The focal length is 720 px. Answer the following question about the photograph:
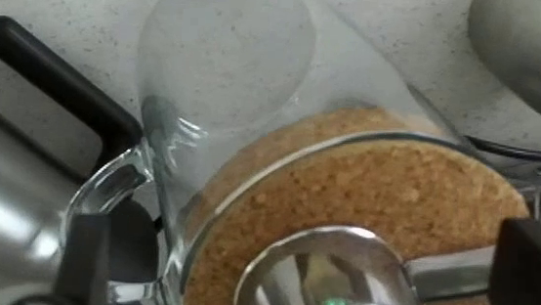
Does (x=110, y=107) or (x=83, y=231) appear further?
(x=110, y=107)

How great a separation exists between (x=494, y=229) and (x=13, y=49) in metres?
0.239

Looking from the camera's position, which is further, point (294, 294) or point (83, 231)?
point (294, 294)

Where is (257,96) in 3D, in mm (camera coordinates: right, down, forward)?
(-5, -20, 263)

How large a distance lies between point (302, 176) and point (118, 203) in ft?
0.489

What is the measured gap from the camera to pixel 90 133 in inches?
15.67

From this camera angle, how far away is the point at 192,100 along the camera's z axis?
297mm

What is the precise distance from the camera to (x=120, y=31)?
1.230 feet

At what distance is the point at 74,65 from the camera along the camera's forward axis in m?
0.378

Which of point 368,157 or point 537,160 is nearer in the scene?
point 368,157

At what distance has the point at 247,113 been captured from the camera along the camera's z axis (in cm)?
25.4

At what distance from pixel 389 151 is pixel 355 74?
6.5 centimetres

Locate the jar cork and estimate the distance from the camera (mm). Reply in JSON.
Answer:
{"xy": [451, 194], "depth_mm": 213}

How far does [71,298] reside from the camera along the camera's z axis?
11.8cm

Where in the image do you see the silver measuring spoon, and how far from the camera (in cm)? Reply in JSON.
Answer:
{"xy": [314, 287], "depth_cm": 19.0}

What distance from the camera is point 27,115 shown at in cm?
38.4

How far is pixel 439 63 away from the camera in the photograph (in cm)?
43.6

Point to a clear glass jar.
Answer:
[236,33]

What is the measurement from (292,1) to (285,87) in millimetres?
106

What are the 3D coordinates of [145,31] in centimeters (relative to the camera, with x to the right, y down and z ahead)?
(-6.3, -6.1, 35.8)
